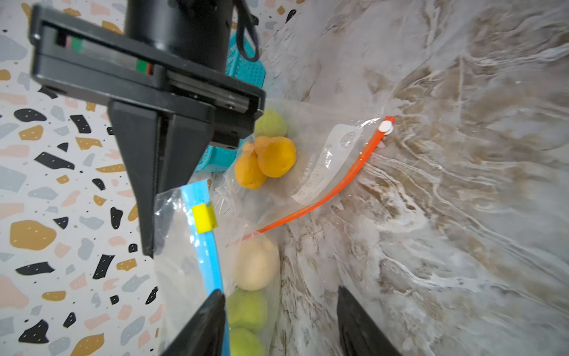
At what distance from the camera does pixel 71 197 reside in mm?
449

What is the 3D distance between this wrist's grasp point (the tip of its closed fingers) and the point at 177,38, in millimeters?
128

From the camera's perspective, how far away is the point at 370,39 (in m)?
0.328

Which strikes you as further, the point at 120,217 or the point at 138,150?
the point at 120,217

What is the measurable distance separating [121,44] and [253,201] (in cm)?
36.7

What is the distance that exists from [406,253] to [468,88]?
0.179m

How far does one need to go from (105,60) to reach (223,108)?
0.175 ft

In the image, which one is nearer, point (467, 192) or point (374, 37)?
point (467, 192)

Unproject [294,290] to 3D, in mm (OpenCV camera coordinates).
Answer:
(20, 149, 301)

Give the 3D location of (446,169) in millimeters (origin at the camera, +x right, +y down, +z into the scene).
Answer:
(174, -15, 210)

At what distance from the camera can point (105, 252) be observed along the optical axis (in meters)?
0.474

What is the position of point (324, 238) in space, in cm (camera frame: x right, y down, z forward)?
(6.3, 7.2, 28.8)

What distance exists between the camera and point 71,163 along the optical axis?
0.458 m

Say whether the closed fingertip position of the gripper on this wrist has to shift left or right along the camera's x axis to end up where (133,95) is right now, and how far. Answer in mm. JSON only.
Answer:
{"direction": "left", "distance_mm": 62}

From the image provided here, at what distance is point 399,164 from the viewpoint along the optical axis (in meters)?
0.244

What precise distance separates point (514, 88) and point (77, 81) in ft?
1.061

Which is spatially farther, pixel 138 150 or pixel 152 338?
pixel 152 338

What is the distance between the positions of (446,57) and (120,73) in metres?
0.322

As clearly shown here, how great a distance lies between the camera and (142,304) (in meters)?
0.505

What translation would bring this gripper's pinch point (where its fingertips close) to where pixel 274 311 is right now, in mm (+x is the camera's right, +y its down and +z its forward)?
(-10, 135, 220)

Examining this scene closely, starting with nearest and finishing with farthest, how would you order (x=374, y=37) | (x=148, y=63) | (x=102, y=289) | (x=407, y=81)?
1. (x=148, y=63)
2. (x=407, y=81)
3. (x=374, y=37)
4. (x=102, y=289)

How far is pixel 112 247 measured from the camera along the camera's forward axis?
0.483 m

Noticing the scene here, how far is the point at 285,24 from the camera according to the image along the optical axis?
0.556m

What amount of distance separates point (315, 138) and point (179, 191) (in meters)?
0.291

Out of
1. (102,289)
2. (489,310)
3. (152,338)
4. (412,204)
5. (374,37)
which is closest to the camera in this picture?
(489,310)

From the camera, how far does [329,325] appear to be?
251 millimetres

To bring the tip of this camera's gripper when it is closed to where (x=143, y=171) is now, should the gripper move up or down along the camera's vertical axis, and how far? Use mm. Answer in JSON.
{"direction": "up", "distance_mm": 57}
